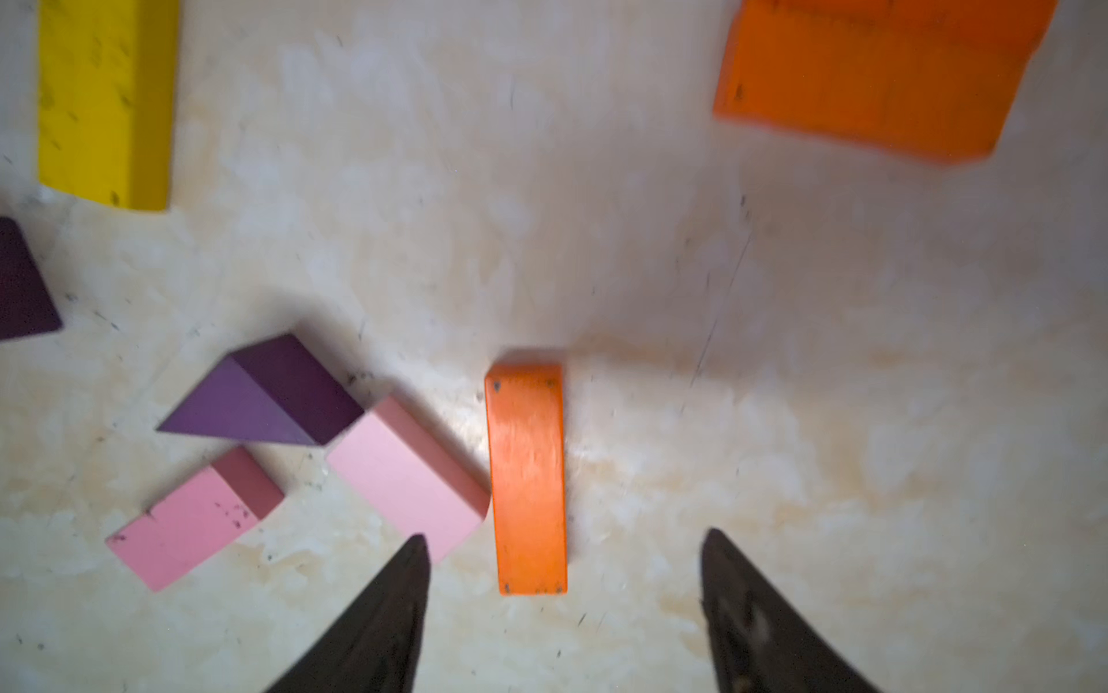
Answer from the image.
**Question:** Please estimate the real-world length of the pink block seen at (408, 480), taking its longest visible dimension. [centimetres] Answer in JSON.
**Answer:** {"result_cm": 6.0}

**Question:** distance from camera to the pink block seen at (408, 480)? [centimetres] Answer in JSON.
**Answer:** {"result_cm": 15.2}

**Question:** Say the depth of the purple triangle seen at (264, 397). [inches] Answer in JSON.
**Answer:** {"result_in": 5.1}

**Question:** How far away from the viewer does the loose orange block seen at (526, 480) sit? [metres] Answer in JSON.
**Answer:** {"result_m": 0.153}

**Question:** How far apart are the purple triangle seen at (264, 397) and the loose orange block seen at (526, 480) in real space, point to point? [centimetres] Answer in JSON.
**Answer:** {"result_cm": 9.6}

